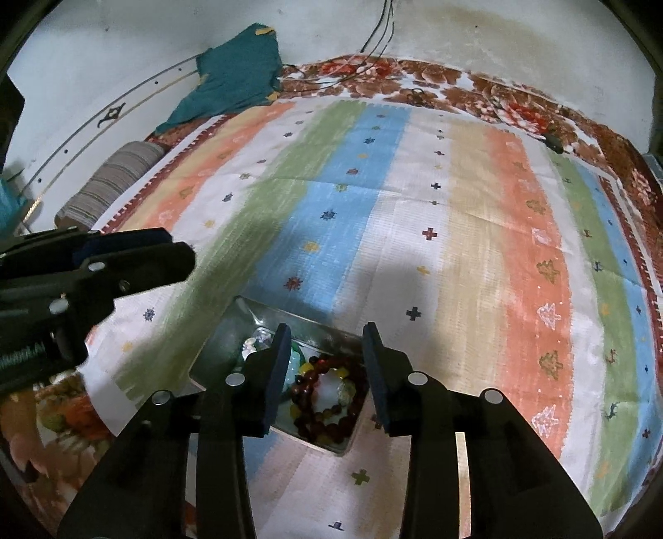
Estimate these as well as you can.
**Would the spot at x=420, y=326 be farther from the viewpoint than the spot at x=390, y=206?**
no

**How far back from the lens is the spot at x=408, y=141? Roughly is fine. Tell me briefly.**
Somewhere near 45 centimetres.

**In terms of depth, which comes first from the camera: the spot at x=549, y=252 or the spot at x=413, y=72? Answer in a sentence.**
It's the spot at x=549, y=252.

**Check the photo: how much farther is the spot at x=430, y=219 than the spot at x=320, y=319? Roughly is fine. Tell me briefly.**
Close to 5 centimetres.

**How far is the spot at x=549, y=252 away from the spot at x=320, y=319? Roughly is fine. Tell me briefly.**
~34 centimetres

